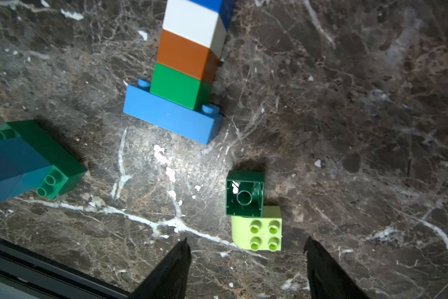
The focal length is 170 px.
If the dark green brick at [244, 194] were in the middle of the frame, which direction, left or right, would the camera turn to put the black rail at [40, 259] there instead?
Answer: left
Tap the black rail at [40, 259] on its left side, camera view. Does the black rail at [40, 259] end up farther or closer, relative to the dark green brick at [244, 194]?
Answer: closer
